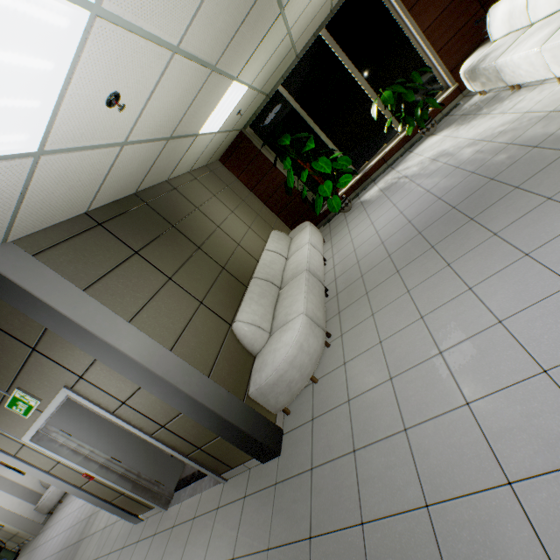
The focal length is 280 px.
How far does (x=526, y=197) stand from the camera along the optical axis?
9.33ft

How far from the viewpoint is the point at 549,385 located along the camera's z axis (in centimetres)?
169

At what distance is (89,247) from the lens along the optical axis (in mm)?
3000

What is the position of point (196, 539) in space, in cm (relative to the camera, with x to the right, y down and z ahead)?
(-95, 294, 317)

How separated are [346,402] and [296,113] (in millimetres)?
6807

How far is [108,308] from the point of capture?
2686mm

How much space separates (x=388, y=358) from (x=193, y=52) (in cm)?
350

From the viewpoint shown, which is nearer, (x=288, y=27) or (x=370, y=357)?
(x=370, y=357)

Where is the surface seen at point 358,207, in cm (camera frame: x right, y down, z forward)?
(187, -173, 670)

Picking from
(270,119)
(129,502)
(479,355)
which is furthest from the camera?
(270,119)

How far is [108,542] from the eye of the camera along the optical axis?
191 inches

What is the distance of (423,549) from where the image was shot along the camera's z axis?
5.32 ft

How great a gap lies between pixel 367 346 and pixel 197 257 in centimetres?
271

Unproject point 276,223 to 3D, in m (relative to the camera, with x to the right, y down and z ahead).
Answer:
(-0.08, -1.56, 7.75)

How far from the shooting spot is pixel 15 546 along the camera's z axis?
1022cm

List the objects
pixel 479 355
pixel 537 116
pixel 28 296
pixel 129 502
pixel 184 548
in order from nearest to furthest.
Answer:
pixel 479 355
pixel 28 296
pixel 184 548
pixel 537 116
pixel 129 502

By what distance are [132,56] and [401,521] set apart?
12.0 feet

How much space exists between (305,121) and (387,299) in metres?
5.58

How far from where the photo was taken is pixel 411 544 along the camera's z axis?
5.51 ft

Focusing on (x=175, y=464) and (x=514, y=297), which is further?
(x=175, y=464)

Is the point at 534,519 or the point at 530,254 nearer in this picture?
the point at 534,519

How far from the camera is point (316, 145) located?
7.28 meters

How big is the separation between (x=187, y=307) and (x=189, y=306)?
0.11 feet
